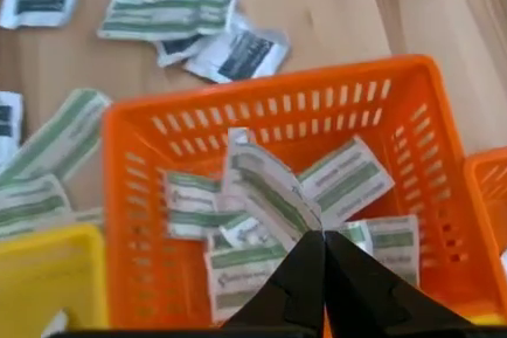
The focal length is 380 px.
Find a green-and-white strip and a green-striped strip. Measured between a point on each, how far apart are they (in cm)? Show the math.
Green-and-white strip: at (64, 143), depth ≈ 22.3 cm
Green-striped strip: at (368, 170), depth ≈ 19.7 cm
Gap in the image plane ≈ 17.5 cm
Depth gap = 22.3 - 19.7 = 2.6 cm
Straight-line distance = sqrt(gap in the image plane^2 + depth gap^2) = sqrt(17.5^2 + 2.6^2) = 17.7 cm
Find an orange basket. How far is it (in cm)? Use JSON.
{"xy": [375, 99], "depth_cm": 19.2}
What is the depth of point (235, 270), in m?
0.185
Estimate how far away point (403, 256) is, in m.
0.182
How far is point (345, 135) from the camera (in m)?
0.215
